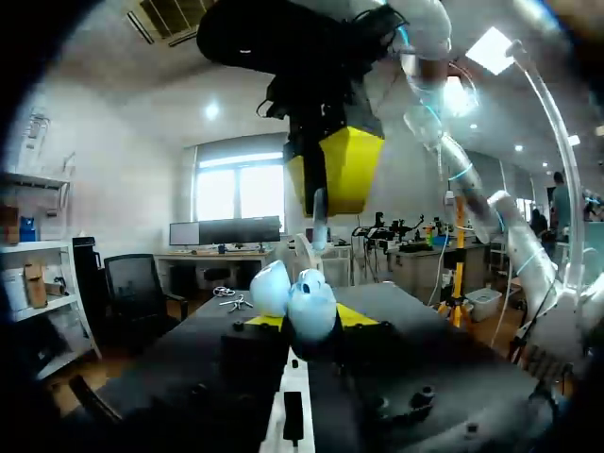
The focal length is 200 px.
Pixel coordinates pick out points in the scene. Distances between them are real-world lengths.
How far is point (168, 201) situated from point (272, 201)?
5.576 feet

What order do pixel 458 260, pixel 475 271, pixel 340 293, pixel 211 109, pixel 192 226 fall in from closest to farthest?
pixel 340 293
pixel 458 260
pixel 475 271
pixel 211 109
pixel 192 226

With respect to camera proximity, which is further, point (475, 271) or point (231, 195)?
point (231, 195)

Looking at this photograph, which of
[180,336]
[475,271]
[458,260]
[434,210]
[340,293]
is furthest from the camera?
[434,210]

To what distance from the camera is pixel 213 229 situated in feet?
8.088

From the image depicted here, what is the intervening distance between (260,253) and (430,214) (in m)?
2.624

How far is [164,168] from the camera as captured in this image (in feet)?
7.745

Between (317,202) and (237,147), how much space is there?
128.72 inches

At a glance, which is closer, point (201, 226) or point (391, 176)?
point (201, 226)

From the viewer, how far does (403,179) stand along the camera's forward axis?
2.805m

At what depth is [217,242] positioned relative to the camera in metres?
2.455

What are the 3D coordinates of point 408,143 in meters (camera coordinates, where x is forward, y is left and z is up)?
(2.787, -1.612, 1.442)

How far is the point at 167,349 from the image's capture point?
0.909 ft

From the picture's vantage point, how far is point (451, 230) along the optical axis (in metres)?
2.310

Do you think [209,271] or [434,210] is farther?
[434,210]

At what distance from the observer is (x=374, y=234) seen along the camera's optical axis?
1798 mm

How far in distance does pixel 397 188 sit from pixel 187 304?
9.812 ft

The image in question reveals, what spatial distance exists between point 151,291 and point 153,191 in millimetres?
1876

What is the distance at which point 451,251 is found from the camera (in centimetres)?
148.4

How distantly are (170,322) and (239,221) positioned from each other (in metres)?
1.681

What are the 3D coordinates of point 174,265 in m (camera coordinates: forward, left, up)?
(2.345, 1.973, -0.503)

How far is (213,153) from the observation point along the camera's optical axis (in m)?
2.840

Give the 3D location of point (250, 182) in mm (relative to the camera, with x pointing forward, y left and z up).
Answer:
(2924, 936, 748)
